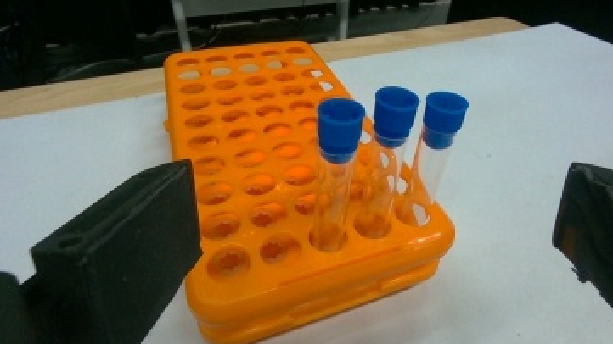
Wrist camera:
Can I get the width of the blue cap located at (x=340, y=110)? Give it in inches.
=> The true width of the blue cap located at (x=340, y=110) is 0.6 in.
